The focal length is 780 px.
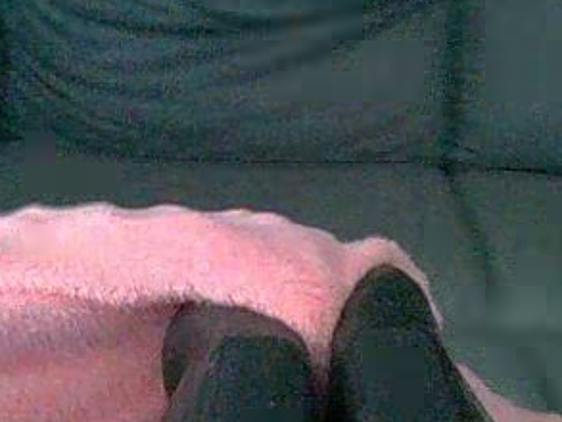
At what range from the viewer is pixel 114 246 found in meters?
0.101

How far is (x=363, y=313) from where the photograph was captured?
8.2cm

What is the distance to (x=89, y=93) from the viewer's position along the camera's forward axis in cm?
82.9

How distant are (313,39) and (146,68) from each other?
0.588 ft

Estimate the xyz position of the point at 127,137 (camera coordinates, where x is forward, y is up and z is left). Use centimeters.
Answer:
(83.7, 8.0, 16.8)

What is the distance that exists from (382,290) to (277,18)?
0.757 m

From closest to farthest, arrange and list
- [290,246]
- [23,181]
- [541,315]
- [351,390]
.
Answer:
[351,390], [290,246], [541,315], [23,181]

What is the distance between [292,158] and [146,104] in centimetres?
16.8

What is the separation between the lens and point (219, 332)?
8.1cm

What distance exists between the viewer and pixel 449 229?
758mm

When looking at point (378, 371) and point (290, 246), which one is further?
point (290, 246)

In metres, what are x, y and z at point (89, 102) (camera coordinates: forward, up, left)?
(0.832, 0.117, 0.208)

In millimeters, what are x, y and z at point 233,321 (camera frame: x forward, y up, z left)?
(84, -12, 5)

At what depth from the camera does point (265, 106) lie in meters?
0.834

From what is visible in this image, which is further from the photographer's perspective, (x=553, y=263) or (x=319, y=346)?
(x=553, y=263)

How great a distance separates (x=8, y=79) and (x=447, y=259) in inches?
20.76

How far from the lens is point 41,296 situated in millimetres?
99

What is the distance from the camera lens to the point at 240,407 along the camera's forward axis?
0.215ft

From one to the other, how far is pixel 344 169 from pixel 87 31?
1.024 ft

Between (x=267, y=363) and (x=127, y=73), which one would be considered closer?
(x=267, y=363)

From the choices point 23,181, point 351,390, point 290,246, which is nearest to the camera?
point 351,390

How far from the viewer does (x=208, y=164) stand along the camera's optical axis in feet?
2.764
